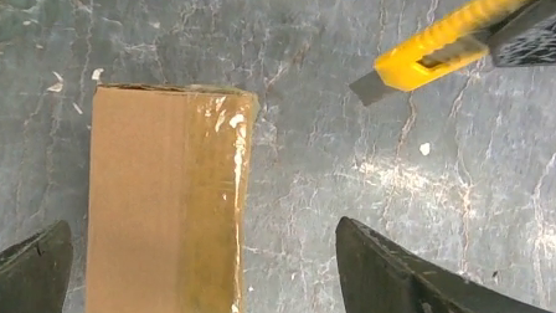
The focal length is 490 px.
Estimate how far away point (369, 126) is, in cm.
29.6
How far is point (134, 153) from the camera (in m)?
0.185
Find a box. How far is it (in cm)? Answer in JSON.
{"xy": [170, 145], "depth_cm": 18.6}
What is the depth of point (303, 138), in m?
0.293
